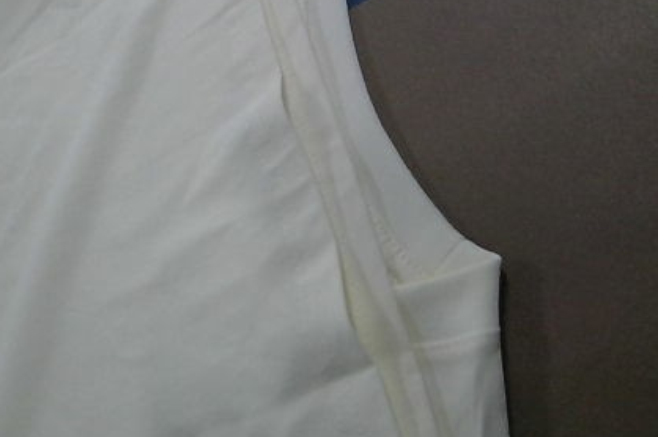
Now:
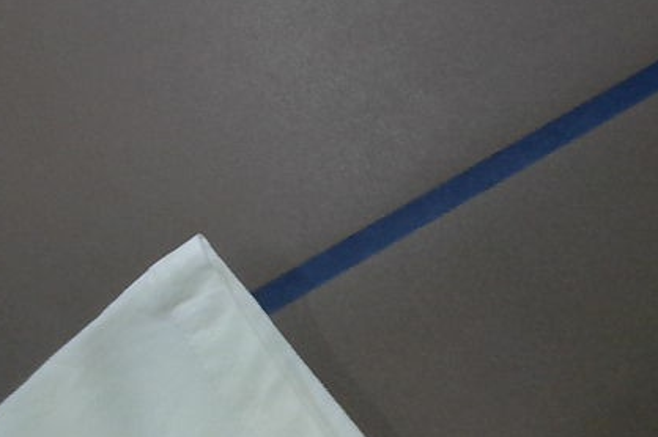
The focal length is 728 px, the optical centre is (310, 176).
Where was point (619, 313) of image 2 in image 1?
[524, 57]
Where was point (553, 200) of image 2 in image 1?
out of view
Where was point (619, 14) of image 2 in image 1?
out of view
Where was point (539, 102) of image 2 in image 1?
out of view
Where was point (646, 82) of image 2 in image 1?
out of view
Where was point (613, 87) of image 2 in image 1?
out of view
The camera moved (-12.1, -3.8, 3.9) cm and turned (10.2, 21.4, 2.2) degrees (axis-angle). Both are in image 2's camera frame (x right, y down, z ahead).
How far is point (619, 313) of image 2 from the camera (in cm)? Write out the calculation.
Match in image 1: (524, 57)
Lens distortion: small
Without the rotation = (524, 57) rotated by (-10.2, -21.4, -2.2) degrees = (242, 188)
Shift in x = 242 - 619 = -377 px
Pixels from centre = 242 - 310 = -68 px
Depth = (focal length · move right - pixels from centre · move ahead) / shift = (728 · (-12.1) - (-68) · 3.9) / (-377) = (-8808.8 - (-265.2)) / (-377) = -8543.6 / (-377) = 22.7 cm
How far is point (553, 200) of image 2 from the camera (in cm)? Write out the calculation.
Match in image 1: out of view, so can't triangulate
Estimated depth ≈ 24.6 cm
